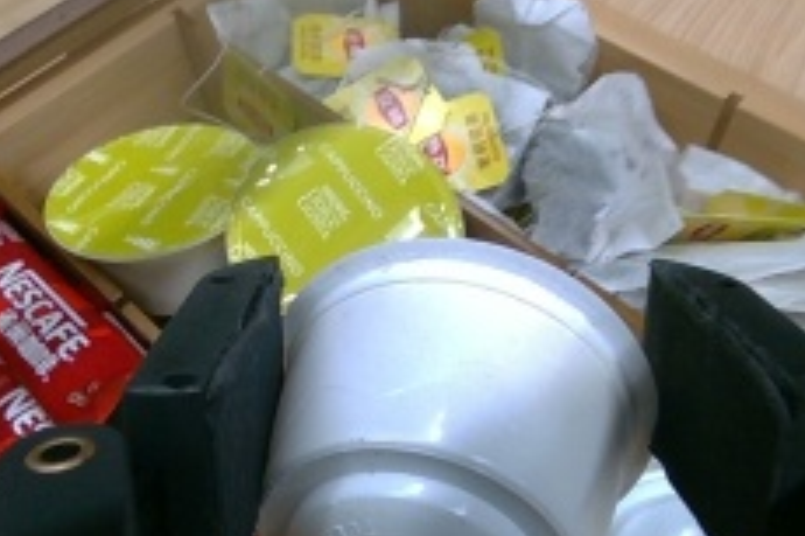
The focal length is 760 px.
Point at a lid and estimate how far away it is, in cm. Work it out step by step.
Position in the image: (344, 194)
Edge pixels: (230, 239), (433, 163)
Span in pixels = sqrt((433 - 230)^2 + (239 - 163)^2) = 217 px
Physical span: about 4.9 cm
Distance from the camera = focal length * physical span / span in pixels = 760 * 4.9 / 217 = 17.2 cm
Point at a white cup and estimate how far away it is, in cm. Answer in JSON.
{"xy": [467, 415], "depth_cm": 7.2}
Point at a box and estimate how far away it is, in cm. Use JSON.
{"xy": [40, 57], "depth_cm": 20.5}
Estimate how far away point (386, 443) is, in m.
0.07
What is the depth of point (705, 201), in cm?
17.7
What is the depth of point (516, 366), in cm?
7.7
